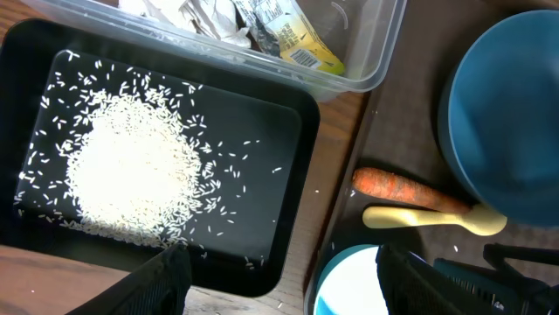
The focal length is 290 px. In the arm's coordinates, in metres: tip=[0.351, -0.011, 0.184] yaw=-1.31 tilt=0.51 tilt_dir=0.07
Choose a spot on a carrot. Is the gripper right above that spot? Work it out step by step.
Carrot: at (377, 183)
Where the gripper would land: (260, 199)
Gap right in the image ~ 0.109 m
Gap up in the image ~ 0.018 m
Image right, in the arm's axes = (cos(yaw), sin(yaw)) = (cos(-1.31), sin(-1.31)) = (0.258, -0.966)
Image up, in the arm's axes = (-sin(yaw), cos(yaw)) = (0.966, 0.258)
Move = gap right * image right + gap up * image up = 0.109 * (0.258, -0.966) + 0.018 * (0.966, 0.258) = (0.046, -0.101) m
Goal = tip + move = (0.351, -0.011) + (0.046, -0.101) = (0.397, -0.112) m
Length of the move = sqrt(0.046**2 + (-0.101)**2) = 0.111 m
Lined up (within 0.02 m)? 0.111 >= 0.02, so no
